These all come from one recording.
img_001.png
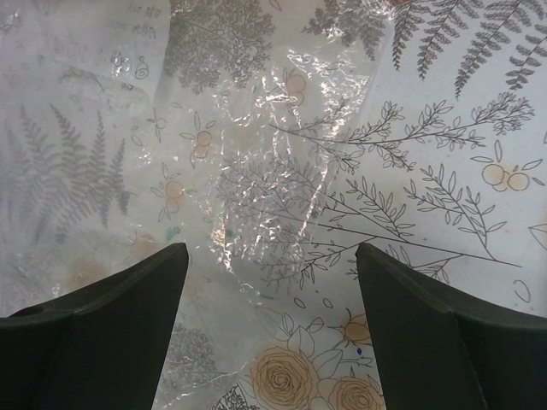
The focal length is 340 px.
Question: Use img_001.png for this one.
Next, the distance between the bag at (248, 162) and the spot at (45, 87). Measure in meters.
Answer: The estimated distance from the spot at (45, 87) to the bag at (248, 162) is 0.164 m.

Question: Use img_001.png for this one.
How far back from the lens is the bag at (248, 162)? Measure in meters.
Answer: From where the picture was taken, the bag at (248, 162) is about 0.189 m away.

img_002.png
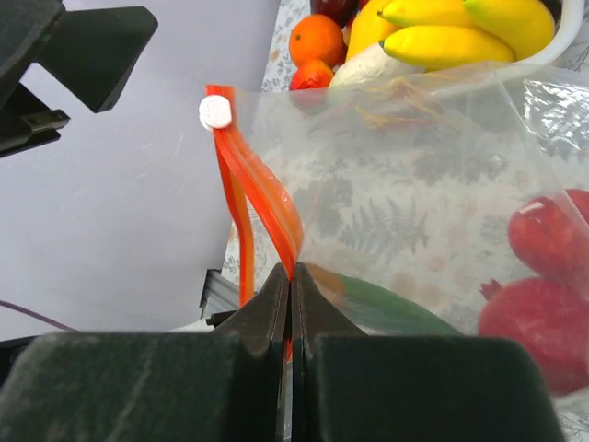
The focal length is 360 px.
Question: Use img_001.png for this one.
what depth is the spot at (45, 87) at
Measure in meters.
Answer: The distance between the lens and the spot at (45, 87) is 0.234 m.

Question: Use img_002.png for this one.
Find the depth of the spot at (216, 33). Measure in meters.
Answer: From where the picture was taken, the spot at (216, 33) is about 0.780 m away.

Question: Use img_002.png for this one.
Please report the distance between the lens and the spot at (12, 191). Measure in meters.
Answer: The spot at (12, 191) sits 0.614 m from the camera.

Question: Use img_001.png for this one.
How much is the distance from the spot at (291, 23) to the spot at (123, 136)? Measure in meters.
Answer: A string stretched from the spot at (291, 23) to the spot at (123, 136) would measure 0.124 m.

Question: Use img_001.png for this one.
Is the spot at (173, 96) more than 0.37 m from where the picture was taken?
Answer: no

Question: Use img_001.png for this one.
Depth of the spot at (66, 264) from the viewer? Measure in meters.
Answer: From where the picture was taken, the spot at (66, 264) is about 0.238 m away.

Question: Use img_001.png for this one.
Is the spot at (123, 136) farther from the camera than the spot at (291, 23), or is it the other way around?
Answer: Comparing the spot at (291, 23) and the spot at (123, 136), the more distant object is the spot at (123, 136).

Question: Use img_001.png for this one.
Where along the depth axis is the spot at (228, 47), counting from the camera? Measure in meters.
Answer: From where the picture was taken, the spot at (228, 47) is about 0.189 m away.

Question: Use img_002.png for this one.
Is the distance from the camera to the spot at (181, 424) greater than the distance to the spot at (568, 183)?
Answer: no

